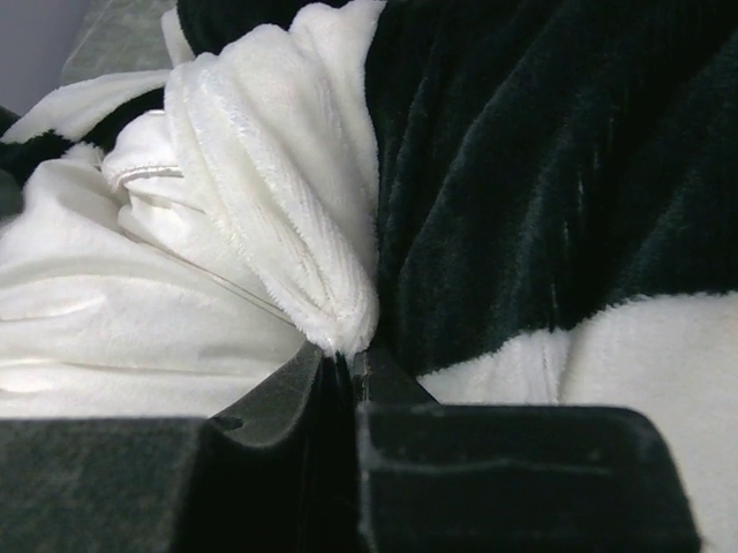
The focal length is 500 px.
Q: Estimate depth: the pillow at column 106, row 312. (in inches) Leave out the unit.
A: 5.3
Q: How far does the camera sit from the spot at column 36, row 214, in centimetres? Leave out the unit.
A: 15.2
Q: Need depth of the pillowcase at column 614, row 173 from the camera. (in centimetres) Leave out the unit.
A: 11.9
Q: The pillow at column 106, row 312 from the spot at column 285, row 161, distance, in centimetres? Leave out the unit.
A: 6.3
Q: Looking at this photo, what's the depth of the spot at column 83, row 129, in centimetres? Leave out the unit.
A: 18.1
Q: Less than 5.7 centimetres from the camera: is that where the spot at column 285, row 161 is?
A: nope
